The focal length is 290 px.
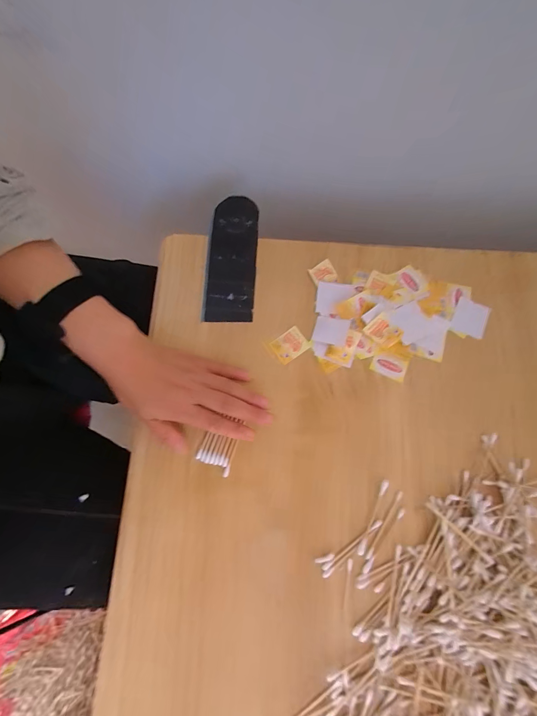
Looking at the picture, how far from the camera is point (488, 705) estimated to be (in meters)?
0.25

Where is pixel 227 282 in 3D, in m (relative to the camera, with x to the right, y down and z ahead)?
(-0.049, -0.090, 0.348)

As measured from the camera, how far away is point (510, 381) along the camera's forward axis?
1.160ft

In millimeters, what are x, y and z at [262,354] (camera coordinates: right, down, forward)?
(-7, -4, 328)

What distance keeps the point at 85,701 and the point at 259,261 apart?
0.95m

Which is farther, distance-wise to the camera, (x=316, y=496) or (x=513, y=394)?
(x=513, y=394)

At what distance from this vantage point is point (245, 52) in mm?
155

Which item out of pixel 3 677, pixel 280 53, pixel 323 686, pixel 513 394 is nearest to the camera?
pixel 280 53

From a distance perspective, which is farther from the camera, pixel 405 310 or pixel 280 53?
pixel 405 310

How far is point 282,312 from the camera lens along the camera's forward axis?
0.34 metres

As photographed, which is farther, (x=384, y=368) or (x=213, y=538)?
(x=384, y=368)

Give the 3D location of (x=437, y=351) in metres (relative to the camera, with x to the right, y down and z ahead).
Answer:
(0.194, -0.008, 0.333)

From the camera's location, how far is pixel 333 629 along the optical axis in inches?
10.47

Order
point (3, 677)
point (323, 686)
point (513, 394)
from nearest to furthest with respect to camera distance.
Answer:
point (323, 686)
point (513, 394)
point (3, 677)

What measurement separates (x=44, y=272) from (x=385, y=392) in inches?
13.49

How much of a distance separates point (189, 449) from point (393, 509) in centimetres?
21.5

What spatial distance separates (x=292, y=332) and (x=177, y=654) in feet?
1.07

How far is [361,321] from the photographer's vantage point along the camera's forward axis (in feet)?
1.08

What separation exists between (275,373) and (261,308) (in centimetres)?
7.9

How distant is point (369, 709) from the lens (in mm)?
252

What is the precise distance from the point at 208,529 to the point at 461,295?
383 mm

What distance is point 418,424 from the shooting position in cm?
32.0

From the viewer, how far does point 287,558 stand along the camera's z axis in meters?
0.28
